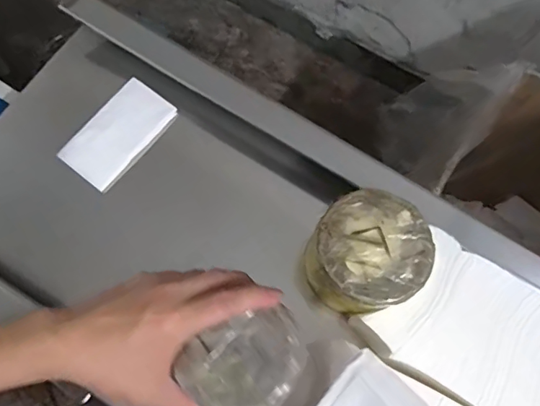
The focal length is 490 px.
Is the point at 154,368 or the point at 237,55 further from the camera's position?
the point at 237,55

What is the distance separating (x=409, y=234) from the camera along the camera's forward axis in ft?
1.318

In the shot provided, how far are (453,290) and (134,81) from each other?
14.90 inches

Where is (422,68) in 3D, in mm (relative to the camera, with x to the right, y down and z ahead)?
(405, -358, 1307)

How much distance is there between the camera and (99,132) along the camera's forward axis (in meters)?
0.500

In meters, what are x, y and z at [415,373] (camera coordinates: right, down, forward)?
(0.118, 0.138, 0.396)

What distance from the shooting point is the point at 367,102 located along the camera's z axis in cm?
141.1

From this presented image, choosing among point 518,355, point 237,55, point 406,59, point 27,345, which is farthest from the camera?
point 237,55

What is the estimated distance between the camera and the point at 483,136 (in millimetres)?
805

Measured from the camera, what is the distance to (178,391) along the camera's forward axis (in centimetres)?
36.7

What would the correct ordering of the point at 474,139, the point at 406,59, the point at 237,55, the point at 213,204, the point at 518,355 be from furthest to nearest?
the point at 237,55 > the point at 406,59 > the point at 474,139 > the point at 213,204 > the point at 518,355

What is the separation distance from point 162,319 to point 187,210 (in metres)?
0.246

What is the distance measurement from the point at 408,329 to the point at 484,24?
960 mm

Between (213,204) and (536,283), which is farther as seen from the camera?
(213,204)

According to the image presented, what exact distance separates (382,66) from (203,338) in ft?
3.813

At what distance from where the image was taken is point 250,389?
1.196ft

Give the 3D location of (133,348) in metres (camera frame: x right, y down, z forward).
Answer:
(-0.097, 0.103, 0.348)

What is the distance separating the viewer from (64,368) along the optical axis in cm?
34.5

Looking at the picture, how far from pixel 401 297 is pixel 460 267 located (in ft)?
0.254

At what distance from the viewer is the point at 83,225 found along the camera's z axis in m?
0.547

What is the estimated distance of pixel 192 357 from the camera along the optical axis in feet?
1.212

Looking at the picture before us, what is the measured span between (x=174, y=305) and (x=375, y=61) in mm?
1165

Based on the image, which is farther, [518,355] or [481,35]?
[481,35]
